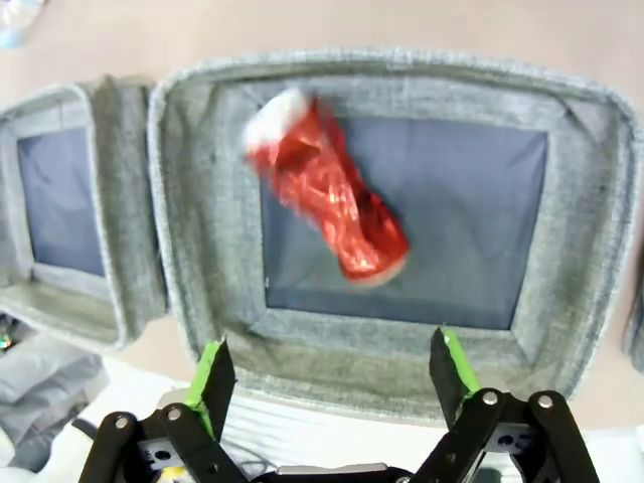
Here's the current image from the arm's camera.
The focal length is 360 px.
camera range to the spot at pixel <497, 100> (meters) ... 0.206
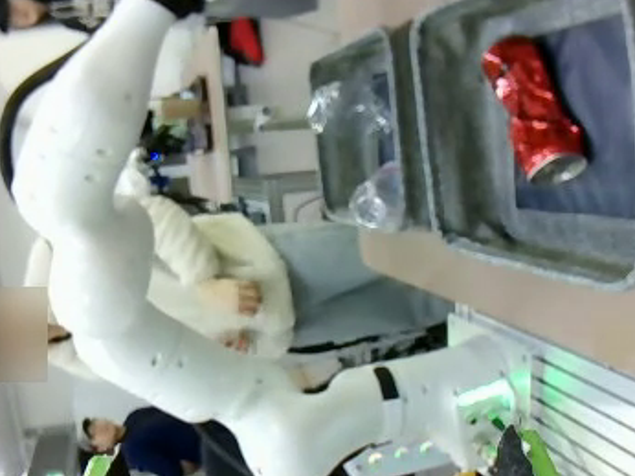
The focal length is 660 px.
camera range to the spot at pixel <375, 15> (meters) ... 0.897
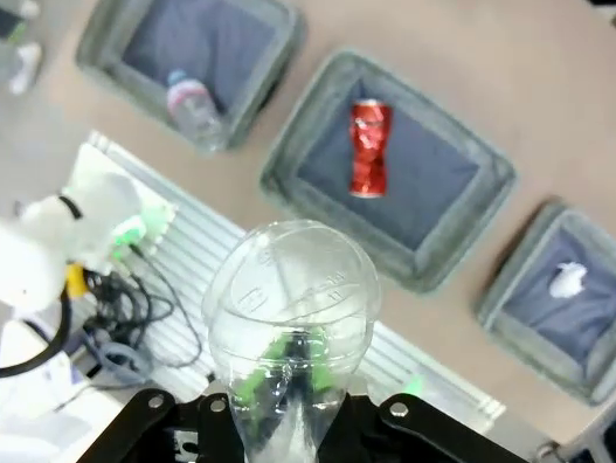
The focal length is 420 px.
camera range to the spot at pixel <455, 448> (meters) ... 0.085
